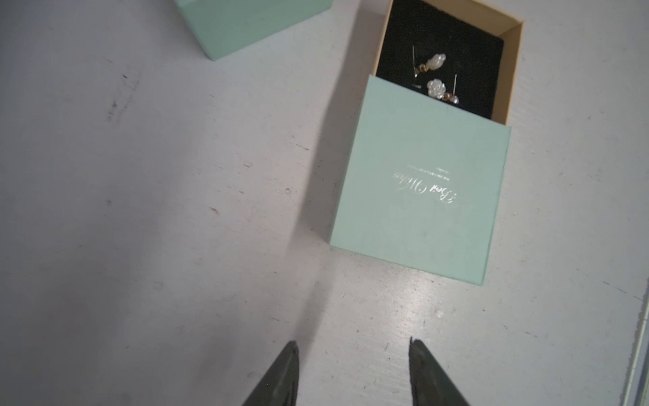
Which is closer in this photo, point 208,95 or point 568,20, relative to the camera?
point 208,95

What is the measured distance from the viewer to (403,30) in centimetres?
15.7

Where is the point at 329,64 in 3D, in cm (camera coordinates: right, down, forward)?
(-0.3, -9.2, 15.4)

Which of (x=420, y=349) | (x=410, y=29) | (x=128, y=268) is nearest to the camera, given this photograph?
(x=420, y=349)

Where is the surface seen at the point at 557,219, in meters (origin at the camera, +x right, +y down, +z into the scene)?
(0.174, 0.007, 0.176)

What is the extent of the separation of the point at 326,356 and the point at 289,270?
0.057m

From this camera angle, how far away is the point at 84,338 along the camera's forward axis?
0.421 feet

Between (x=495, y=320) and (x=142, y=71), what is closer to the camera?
(x=142, y=71)

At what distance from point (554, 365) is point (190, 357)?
0.845 feet

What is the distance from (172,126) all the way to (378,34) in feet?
0.486

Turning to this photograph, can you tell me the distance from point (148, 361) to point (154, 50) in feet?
0.571

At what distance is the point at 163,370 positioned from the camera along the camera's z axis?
13.3 cm

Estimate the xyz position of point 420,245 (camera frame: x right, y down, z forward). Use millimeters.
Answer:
(48, 19, 126)

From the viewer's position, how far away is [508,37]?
16.2 centimetres

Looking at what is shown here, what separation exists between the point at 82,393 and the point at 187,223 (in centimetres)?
10.4

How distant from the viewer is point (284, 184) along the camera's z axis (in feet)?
0.480

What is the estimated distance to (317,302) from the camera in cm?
14.7

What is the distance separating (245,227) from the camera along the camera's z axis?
14.2cm

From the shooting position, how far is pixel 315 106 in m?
0.151

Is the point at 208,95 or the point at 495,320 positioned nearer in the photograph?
the point at 208,95

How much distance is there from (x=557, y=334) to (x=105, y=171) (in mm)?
327

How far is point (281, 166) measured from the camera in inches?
5.78

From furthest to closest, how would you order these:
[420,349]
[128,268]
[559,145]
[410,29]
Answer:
1. [559,145]
2. [410,29]
3. [128,268]
4. [420,349]
